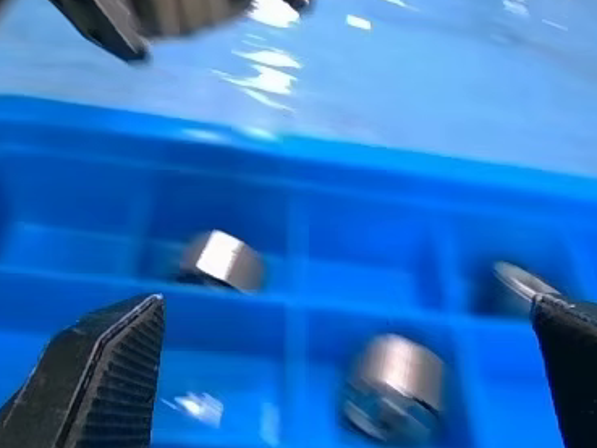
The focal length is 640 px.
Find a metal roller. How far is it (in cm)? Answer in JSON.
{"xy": [392, 393], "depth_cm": 17.9}
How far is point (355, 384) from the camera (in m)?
0.187
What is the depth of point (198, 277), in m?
0.195
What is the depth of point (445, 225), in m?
0.218
